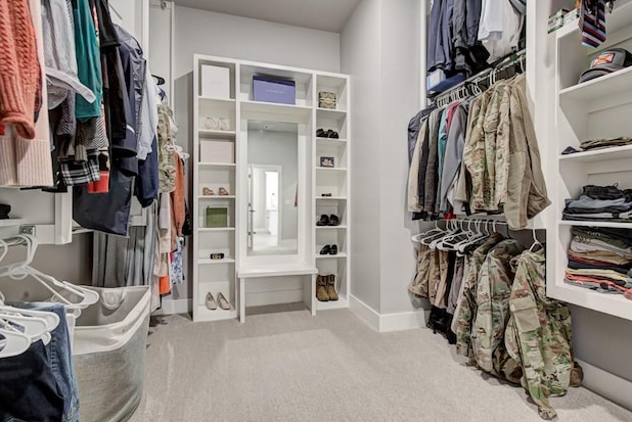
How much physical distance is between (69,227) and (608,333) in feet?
8.64

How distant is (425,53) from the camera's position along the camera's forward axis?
2.69m

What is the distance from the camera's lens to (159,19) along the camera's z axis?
2907 mm

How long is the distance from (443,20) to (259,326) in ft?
9.26

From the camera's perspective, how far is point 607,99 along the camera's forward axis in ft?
5.64

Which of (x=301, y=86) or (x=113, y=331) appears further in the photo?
(x=301, y=86)

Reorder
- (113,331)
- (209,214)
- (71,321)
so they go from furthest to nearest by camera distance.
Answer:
(209,214), (113,331), (71,321)

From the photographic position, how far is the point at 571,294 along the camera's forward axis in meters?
1.63

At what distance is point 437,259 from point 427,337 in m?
0.62

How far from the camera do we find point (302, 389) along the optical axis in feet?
5.77

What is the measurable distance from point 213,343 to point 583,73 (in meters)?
2.85

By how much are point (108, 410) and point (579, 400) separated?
2.31m

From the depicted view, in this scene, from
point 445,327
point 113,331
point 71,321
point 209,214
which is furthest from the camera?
point 209,214

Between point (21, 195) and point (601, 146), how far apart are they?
2.53 m

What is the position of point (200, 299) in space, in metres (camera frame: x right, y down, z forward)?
(-1.13, 0.87, 3.10)

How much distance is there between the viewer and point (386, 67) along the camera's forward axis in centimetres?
264

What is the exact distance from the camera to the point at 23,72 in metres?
0.70

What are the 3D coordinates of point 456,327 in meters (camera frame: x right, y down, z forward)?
(0.93, 0.77, 2.08)

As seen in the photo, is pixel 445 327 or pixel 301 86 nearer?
pixel 445 327

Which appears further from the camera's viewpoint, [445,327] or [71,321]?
[445,327]

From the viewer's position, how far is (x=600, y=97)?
174 cm

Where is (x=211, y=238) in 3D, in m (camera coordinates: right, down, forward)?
(-1.04, 0.27, 3.13)

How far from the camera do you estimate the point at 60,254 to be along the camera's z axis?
79.2 inches
